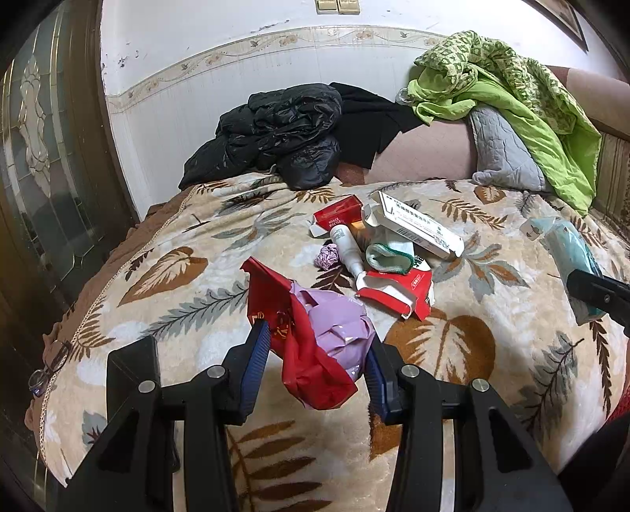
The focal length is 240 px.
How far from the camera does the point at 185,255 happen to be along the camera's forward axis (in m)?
0.371

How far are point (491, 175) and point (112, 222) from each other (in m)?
1.350

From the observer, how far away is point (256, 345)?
91mm

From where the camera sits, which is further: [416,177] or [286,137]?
[416,177]

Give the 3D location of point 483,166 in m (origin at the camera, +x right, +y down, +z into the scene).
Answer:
(0.518, -0.293, 0.564)

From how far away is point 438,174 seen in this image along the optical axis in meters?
0.643

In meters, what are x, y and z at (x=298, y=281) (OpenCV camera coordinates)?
(-0.018, 0.023, 0.295)

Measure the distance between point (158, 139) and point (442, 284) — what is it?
1.116 m

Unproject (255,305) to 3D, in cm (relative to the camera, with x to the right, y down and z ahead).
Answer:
(-2.8, 2.0, 11.3)

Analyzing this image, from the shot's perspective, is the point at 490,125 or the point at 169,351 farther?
the point at 490,125

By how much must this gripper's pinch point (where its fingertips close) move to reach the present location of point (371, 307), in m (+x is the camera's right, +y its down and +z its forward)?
(0.061, 0.013, 0.120)

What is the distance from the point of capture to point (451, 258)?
299mm

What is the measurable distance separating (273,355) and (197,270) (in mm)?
208

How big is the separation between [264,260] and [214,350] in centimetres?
14.1

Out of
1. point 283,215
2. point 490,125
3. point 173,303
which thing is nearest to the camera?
point 173,303

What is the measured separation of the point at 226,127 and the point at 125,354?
0.673 metres

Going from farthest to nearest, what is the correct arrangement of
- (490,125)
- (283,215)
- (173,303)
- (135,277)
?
1. (490,125)
2. (283,215)
3. (135,277)
4. (173,303)

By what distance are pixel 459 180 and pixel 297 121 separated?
0.500 metres

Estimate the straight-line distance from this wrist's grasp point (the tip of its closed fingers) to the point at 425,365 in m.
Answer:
0.120

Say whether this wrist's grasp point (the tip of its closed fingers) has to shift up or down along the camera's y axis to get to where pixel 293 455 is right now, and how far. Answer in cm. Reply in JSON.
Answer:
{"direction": "down", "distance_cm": 10.1}

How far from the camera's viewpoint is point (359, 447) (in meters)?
0.131

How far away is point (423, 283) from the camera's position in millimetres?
247

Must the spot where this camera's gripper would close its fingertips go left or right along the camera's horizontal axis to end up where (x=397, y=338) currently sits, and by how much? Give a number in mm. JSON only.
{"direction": "right", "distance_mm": 79}

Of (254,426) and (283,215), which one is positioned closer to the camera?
(254,426)

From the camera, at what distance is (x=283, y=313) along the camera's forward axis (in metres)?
0.103

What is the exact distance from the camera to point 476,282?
253 mm

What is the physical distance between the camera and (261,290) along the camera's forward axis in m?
0.108
